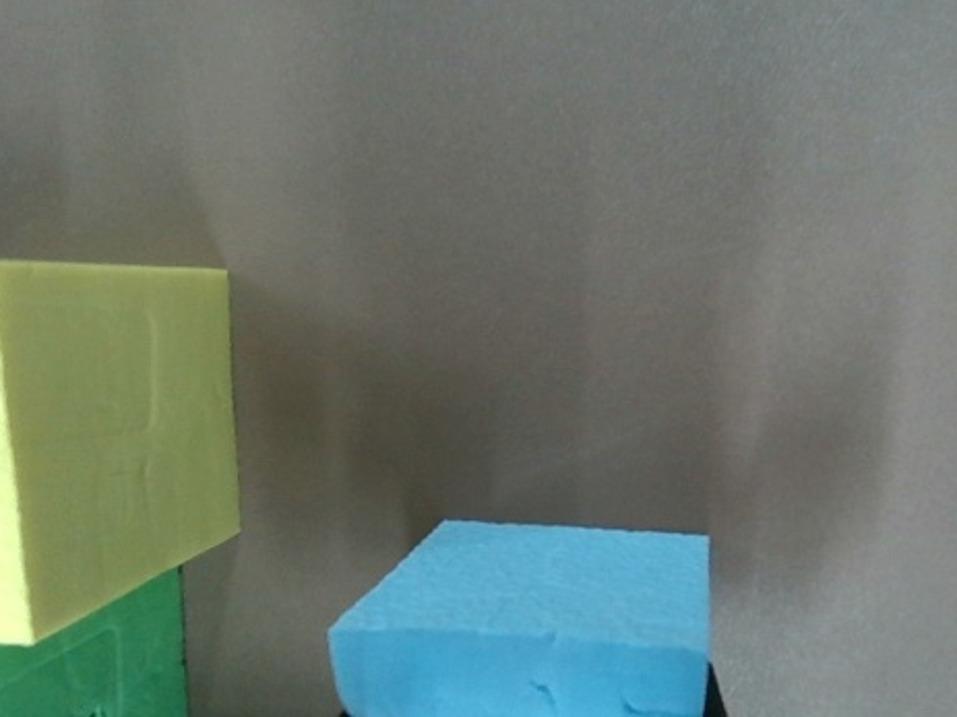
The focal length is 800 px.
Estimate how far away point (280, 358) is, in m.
0.177
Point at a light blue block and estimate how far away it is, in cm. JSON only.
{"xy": [519, 668], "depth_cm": 12.3}
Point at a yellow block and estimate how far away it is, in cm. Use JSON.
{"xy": [79, 387], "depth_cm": 13.5}
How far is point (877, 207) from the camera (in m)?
0.158
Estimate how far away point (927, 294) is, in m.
0.159
